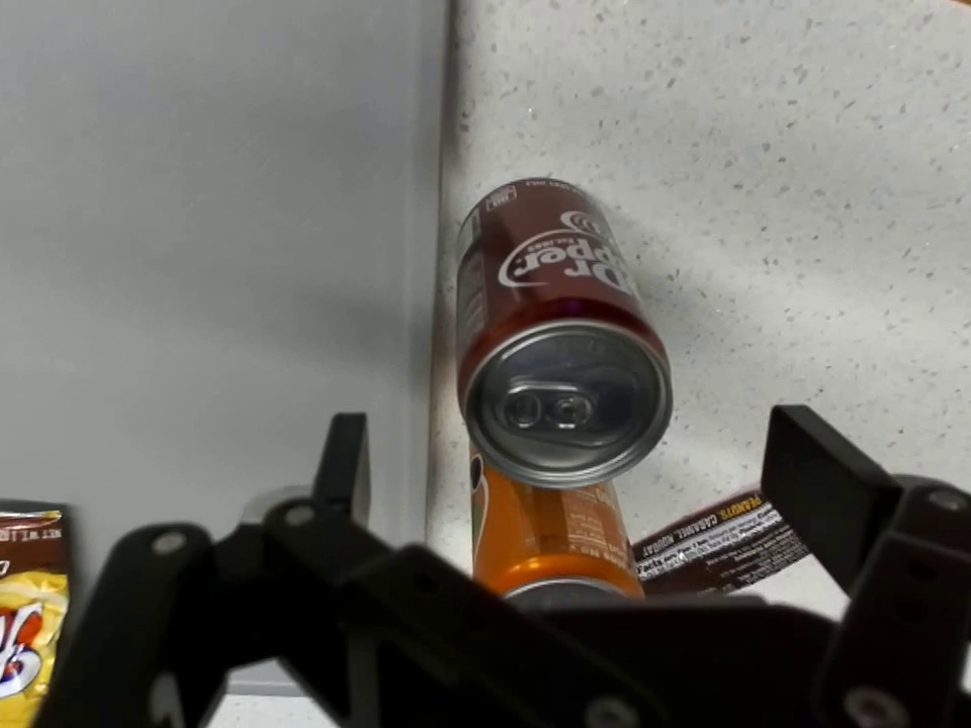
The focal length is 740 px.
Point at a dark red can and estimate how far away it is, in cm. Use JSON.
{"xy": [563, 362], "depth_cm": 18.1}
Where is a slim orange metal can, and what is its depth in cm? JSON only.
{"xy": [549, 537], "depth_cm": 23.9}
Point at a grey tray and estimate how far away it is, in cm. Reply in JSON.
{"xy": [109, 190], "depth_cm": 26.8}
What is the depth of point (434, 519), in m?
0.355
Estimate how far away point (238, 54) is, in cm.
24.2
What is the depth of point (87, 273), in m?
0.286
